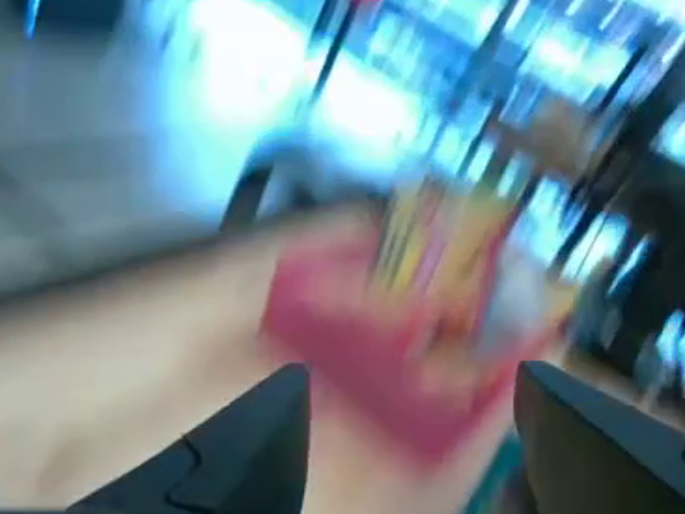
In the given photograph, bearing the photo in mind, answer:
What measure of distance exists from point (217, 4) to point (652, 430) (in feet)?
15.372

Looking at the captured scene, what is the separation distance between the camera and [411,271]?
1.616 feet

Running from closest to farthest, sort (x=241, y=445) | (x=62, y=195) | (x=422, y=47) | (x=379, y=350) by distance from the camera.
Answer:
1. (x=241, y=445)
2. (x=379, y=350)
3. (x=62, y=195)
4. (x=422, y=47)

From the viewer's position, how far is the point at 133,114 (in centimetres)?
285.5

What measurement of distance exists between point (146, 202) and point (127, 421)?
6.647ft

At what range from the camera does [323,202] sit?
68.6cm

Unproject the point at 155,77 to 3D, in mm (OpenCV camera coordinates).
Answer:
(-1011, -971, 3372)

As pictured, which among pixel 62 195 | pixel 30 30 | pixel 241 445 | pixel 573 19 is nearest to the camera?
pixel 241 445

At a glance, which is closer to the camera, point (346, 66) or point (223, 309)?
point (223, 309)

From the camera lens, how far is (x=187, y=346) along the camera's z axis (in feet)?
1.338

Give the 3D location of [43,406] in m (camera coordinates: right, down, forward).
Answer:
(-0.157, 0.079, 0.320)

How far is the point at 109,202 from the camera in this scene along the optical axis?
2148 mm

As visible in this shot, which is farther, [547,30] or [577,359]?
[547,30]

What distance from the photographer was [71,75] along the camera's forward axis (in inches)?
114.94

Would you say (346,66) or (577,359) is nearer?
(577,359)

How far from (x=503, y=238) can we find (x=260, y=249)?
0.723ft

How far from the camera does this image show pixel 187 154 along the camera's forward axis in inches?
107.89

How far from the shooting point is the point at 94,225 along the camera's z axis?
2.001 m

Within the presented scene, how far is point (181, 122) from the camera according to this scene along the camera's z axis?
302.4 cm

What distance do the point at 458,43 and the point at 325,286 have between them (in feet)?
12.145

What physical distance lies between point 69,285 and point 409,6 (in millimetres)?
3862

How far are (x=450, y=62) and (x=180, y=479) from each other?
402.6 cm

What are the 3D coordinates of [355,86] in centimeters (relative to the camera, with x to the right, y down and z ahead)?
(9.4, -114.5, 414.9)
